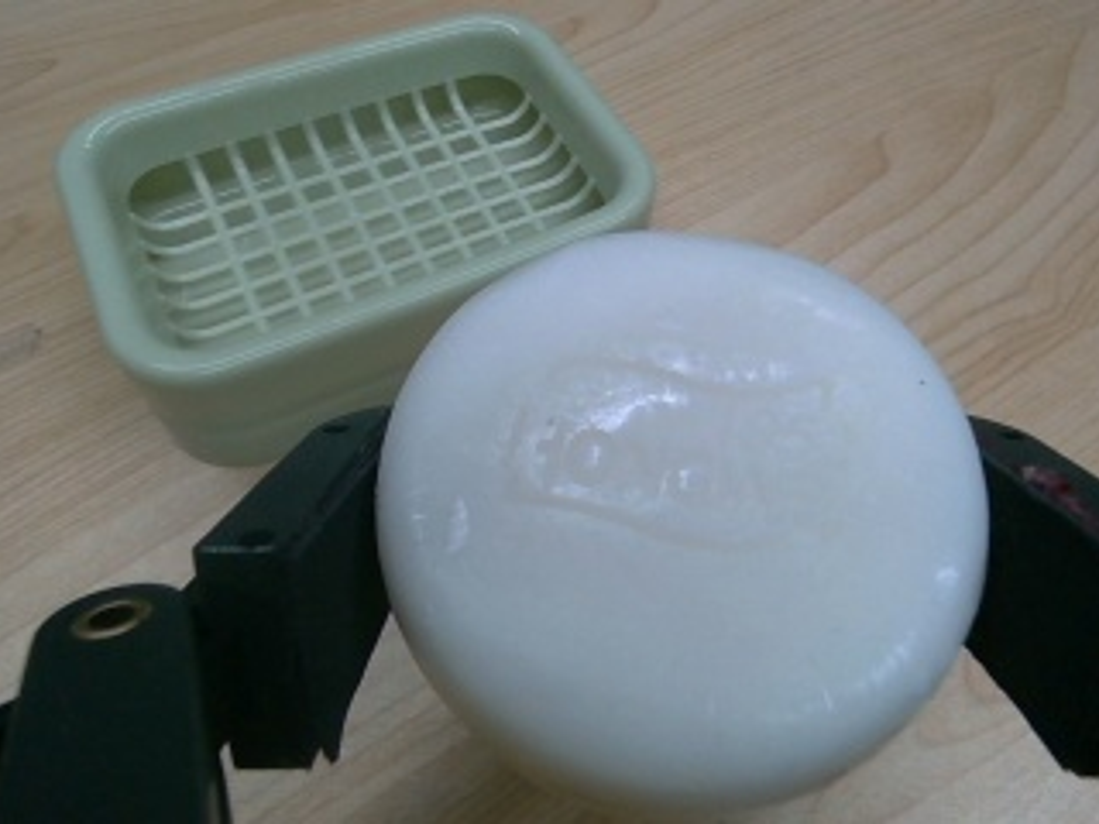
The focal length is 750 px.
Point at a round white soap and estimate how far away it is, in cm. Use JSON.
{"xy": [685, 533], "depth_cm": 7.0}
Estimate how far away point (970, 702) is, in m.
0.15
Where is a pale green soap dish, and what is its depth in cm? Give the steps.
Pixel: (358, 224)
Edges: (101, 328), (590, 84)
Size in pixels = √((590 − 101)² + (328 − 84)²) = 546 px
Actual size ≈ 12.3 cm
Distance = focal length × actual size ÷ size in pixels = 750 × 12.3 ÷ 546 = 16.9 cm
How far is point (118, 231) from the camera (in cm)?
15.8
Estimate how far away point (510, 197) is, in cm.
18.8
